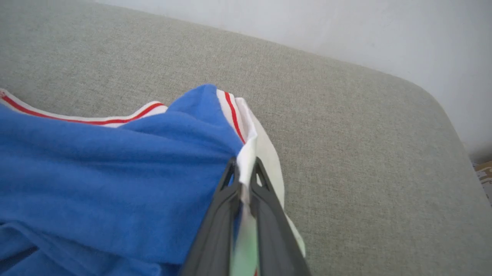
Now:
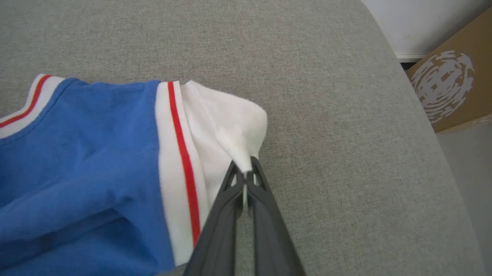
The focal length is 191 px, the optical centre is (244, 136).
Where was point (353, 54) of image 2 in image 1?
[439, 147]
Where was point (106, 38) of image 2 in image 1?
[253, 77]
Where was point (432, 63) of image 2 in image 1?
[485, 174]
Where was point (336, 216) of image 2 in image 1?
out of view
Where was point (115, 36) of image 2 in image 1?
[260, 78]
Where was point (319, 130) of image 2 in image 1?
[414, 204]
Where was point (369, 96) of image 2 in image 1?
[453, 187]
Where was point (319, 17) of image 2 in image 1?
[410, 108]
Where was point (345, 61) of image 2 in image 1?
[432, 151]
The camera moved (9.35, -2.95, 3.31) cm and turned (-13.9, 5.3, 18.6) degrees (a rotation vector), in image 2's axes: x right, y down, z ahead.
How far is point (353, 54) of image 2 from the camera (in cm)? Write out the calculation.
Match in image 1: (439, 147)
Lens distortion: too large to triangulate
Depth ≈ 22.8 cm
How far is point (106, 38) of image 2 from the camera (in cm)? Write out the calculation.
Match in image 1: (253, 77)
Lens distortion: small
With the camera's turn undone = (253, 77) rotated by (13.9, -5.3, -18.6) degrees = (206, 25)
Shift in x = 206 - 106 = 100 px
Pixels from centre = 206 - 244 = -38 px
Depth = (focal length * move right - pixels from centre * move ahead) / shift = (191 * 9.35 - (-38) * 3.31) / 100 = (1785.85 - (-125.78)) / 100 = 1911.63 / 100 = 19.1 cm
